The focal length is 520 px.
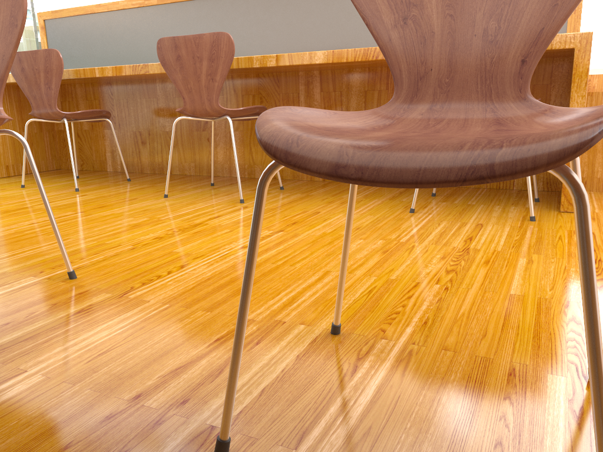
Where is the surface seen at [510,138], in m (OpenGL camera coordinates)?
(0.19, 0.08, -0.48)

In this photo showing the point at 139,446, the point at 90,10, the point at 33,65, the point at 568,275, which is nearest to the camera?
the point at 139,446

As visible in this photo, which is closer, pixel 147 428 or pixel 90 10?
pixel 147 428

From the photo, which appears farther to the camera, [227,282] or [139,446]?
[227,282]

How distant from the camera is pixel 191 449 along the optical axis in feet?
2.07

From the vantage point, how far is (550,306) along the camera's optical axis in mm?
1033

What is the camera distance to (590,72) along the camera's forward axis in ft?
14.1

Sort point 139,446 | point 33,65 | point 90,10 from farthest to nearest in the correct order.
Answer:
point 90,10 > point 33,65 > point 139,446

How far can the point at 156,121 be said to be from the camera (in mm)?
3137

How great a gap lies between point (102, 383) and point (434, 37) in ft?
2.29

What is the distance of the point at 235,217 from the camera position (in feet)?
6.29

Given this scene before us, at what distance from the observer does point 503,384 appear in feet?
2.48

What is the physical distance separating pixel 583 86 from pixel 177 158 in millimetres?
2180

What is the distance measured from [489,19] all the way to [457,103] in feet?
0.38

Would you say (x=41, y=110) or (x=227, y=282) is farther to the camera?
(x=41, y=110)

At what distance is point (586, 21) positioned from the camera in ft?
26.2

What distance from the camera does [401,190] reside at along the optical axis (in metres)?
2.38

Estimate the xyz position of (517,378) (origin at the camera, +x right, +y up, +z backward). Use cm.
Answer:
(32, -23, -77)

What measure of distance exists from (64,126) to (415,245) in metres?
2.85

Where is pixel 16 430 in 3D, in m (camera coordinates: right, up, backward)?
(-0.37, -0.27, -0.68)

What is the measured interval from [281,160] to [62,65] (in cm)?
238

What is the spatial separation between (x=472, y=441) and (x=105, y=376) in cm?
54

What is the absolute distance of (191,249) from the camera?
1.50m
